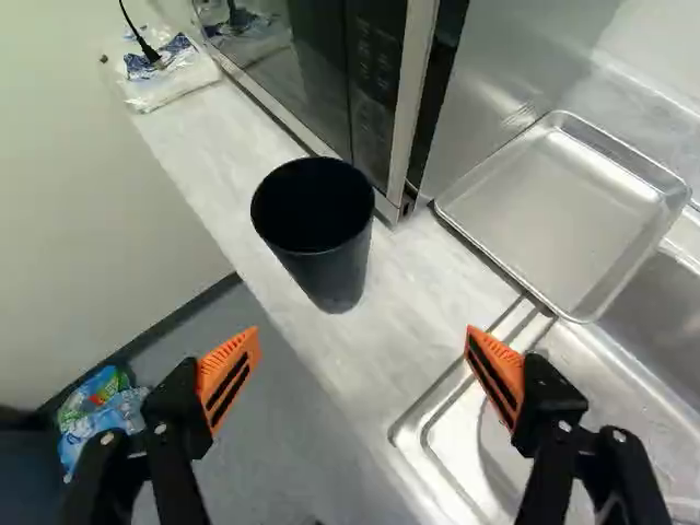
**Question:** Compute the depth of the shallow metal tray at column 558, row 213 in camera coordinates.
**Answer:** Close to 378 mm.

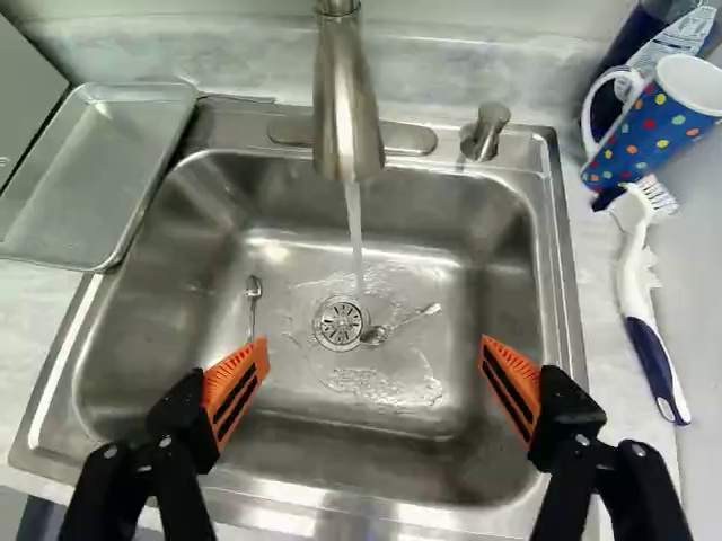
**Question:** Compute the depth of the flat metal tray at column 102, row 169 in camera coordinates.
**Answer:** Close to 405 mm.

